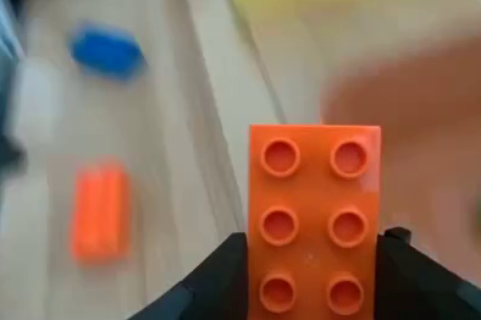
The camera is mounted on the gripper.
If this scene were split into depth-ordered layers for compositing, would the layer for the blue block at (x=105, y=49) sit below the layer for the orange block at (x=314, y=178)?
Yes

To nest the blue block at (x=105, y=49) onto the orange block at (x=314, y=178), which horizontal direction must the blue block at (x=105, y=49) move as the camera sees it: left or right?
Right

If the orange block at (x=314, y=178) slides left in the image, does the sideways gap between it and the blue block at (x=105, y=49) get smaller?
Yes

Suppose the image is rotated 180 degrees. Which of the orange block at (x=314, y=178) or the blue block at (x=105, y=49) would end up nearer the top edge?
The orange block

